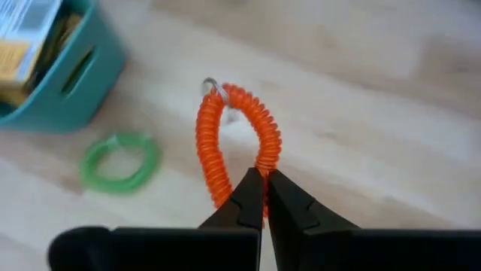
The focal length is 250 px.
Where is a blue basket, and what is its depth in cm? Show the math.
Location: (57, 110)
Opposite edges: (37, 130), (104, 17)
Apparent size = sqrt((104 - 37)**2 + (130 - 17)**2) = 131 px
Actual size ~ 7.8 cm
Distance from the camera = focal length * actual size / apparent size = 250 * 7.8 / 131 = 14.9 cm
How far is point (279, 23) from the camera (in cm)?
19.7
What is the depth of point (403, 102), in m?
0.182
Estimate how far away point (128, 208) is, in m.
0.172
